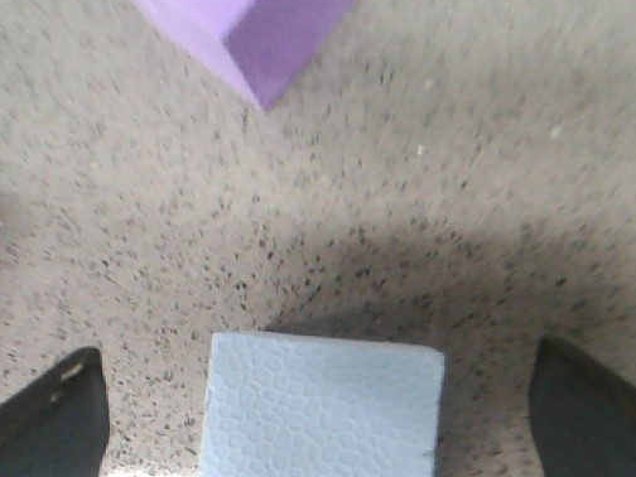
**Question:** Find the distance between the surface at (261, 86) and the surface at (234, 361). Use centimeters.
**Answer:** 10 centimeters

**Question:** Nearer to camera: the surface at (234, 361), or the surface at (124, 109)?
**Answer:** The surface at (234, 361)

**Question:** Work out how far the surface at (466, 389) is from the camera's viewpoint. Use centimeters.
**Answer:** 21 centimeters

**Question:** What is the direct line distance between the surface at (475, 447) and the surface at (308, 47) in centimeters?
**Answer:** 15 centimeters

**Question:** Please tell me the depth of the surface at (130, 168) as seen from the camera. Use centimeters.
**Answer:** 23 centimeters

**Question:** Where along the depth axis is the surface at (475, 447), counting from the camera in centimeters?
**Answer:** 21 centimeters

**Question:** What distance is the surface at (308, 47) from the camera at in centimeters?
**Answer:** 22 centimeters

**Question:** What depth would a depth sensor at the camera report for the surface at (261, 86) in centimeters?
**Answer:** 21 centimeters

